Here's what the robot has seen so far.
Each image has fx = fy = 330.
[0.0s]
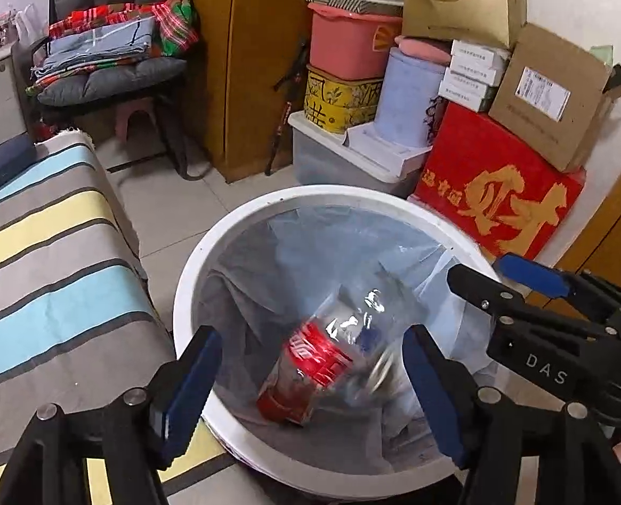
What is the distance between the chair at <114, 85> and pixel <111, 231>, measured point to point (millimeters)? Roughly 628 millimeters.
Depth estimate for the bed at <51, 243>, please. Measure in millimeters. I'd estimate 199 millimeters.
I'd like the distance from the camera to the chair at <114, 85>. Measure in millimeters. Close to 608 millimeters.
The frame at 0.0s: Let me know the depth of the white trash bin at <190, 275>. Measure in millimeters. 196 millimeters, roughly.
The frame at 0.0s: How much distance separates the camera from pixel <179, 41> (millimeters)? Roughly 670 millimeters.
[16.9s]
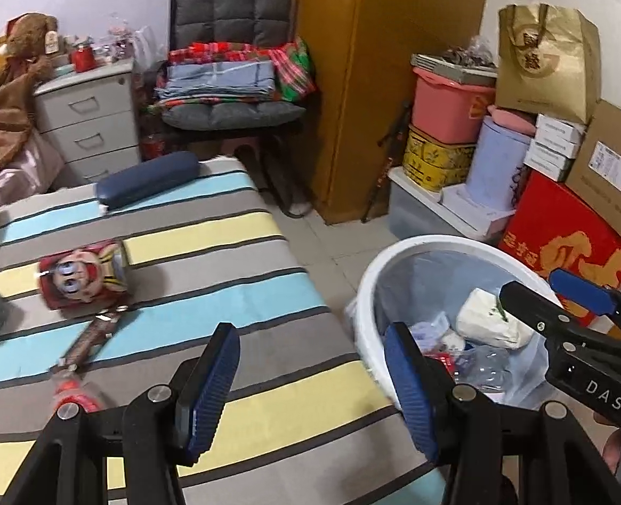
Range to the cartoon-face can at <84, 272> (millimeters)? Roughly 215 millimeters from the viewpoint.
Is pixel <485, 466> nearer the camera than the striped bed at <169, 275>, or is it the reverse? Pixel <485, 466> is nearer the lens.
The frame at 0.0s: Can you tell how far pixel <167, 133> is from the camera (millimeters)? Roughly 1152 millimeters.
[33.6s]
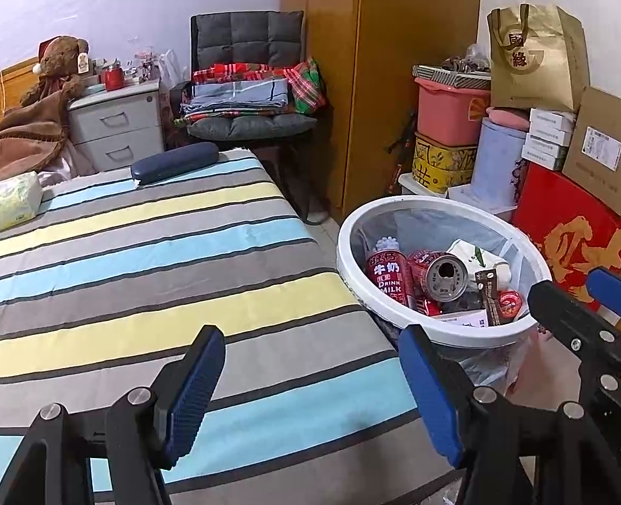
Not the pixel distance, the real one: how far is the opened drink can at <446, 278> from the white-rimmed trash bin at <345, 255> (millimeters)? I get 104 millimeters.
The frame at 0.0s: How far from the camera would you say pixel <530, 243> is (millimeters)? About 668 millimeters.
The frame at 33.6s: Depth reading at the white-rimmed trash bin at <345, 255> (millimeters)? The depth is 301 millimeters.
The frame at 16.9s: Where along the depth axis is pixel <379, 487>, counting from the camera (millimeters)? Close to 162 millimeters.
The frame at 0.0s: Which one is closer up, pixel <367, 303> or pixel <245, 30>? Pretty sure it's pixel <367, 303>.
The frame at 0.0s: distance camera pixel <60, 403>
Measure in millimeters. I'd say 129 millimeters.
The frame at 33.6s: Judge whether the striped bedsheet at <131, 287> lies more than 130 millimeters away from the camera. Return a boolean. true
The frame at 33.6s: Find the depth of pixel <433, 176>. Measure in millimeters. Estimated at 1032 millimeters.
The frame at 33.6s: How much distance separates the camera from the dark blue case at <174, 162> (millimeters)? 452 millimeters, roughly.
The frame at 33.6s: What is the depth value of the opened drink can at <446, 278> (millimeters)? I'd say 303 millimeters.
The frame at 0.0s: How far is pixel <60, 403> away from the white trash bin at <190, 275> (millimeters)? It's about 117 millimeters.
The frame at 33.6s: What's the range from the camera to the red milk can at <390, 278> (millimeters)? Around 318 millimeters.
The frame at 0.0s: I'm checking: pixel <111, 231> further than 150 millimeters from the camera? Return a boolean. true
